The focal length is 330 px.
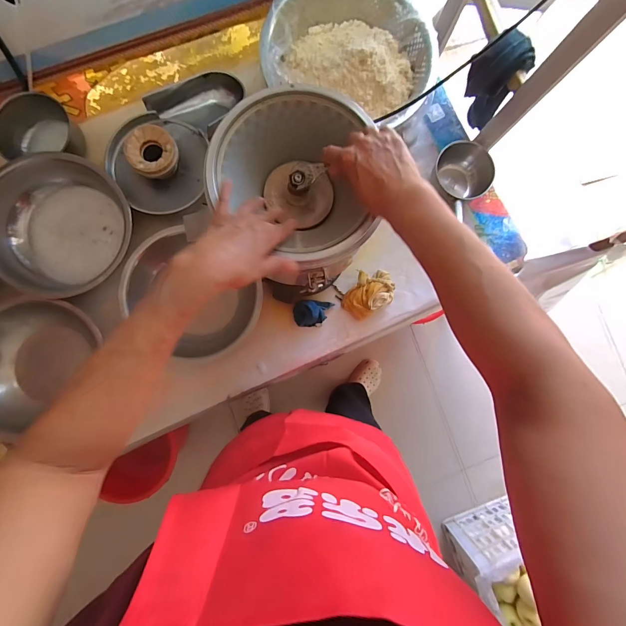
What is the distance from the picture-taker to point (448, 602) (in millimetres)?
183

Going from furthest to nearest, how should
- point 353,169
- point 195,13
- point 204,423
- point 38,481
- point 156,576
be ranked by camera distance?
1. point 204,423
2. point 195,13
3. point 353,169
4. point 38,481
5. point 156,576

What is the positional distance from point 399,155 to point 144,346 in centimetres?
32.8

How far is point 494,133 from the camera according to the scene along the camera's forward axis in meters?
0.806

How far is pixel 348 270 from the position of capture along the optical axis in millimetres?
854

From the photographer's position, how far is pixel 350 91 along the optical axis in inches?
31.68

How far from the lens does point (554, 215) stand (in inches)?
56.78

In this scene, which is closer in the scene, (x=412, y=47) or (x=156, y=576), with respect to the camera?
(x=156, y=576)

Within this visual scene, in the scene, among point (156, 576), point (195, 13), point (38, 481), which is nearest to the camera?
point (156, 576)

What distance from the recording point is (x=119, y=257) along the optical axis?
29.46 inches

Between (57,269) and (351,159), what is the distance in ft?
2.505

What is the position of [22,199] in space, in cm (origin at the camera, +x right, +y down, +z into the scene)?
(-66.6, -26.0, 75.8)

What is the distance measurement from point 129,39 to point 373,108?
1.954 feet

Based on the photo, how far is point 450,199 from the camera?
0.800 meters

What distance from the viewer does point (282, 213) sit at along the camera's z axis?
454 millimetres

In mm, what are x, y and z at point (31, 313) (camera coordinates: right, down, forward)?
(-623, 2, 733)

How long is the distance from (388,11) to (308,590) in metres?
1.136

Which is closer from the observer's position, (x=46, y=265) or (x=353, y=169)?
(x=353, y=169)

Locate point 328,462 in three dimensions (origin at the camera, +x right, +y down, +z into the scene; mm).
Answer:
(18, 175, 389)

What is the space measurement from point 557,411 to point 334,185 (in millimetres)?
393

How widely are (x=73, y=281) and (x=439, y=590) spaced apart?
0.899 meters

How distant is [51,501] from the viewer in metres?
0.233

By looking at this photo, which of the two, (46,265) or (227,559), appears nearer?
(227,559)
